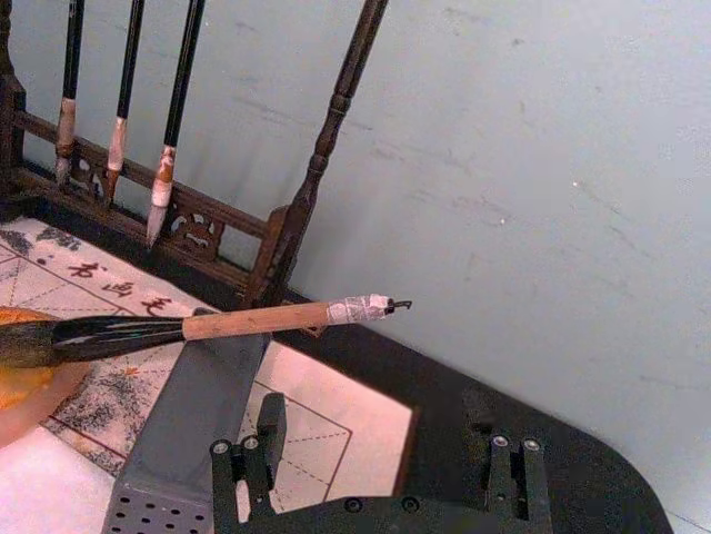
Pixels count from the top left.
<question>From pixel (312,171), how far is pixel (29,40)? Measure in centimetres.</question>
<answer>38.7 centimetres</answer>
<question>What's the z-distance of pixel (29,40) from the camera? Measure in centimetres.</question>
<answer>45.0 centimetres</answer>
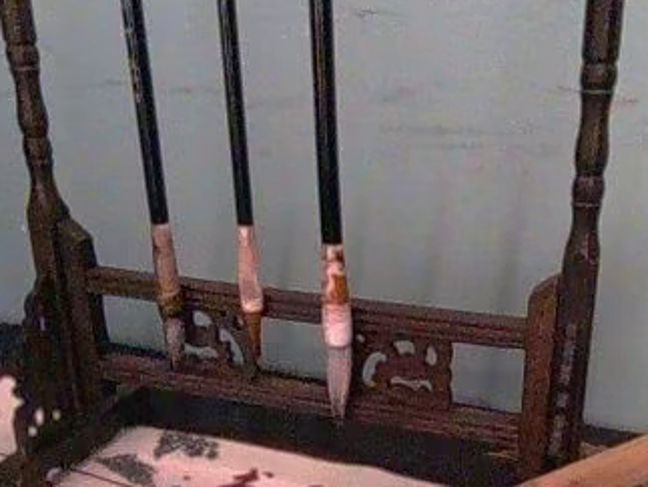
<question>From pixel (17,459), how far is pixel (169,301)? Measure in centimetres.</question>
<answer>11.5 centimetres</answer>
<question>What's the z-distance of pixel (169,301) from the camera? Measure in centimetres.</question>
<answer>36.6 centimetres</answer>
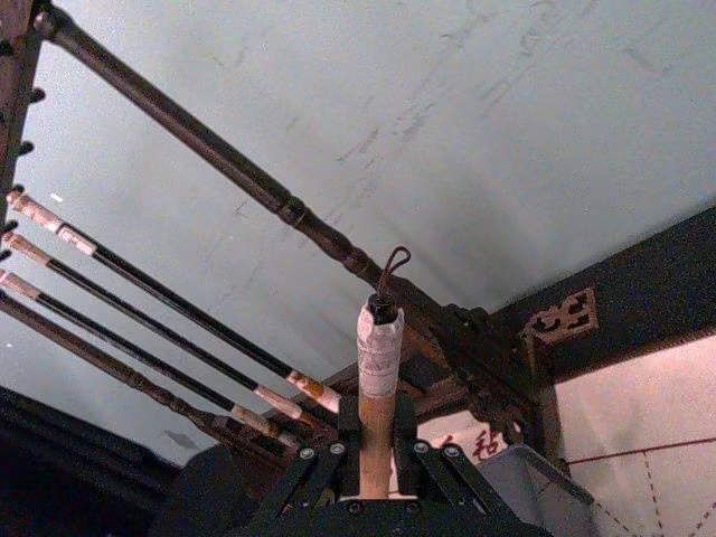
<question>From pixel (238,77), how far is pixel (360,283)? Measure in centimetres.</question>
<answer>20.1 centimetres</answer>
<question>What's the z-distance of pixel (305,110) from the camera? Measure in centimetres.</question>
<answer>29.7 centimetres</answer>
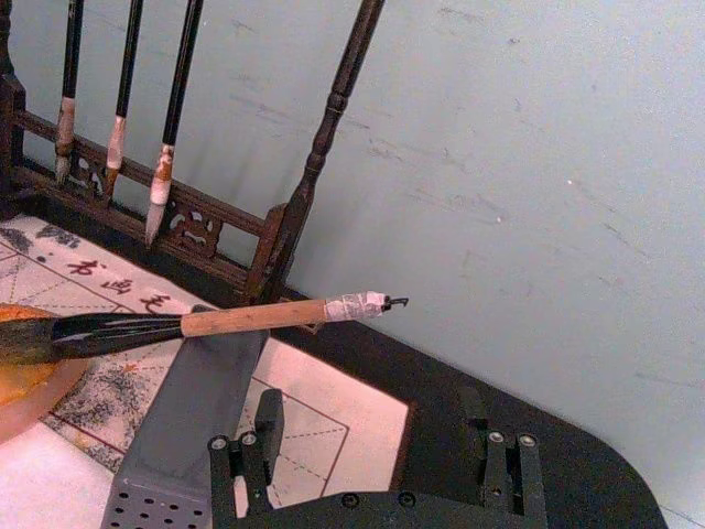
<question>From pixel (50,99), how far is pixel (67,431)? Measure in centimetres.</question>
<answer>39.4 centimetres</answer>
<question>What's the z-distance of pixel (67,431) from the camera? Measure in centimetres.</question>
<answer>24.3 centimetres</answer>
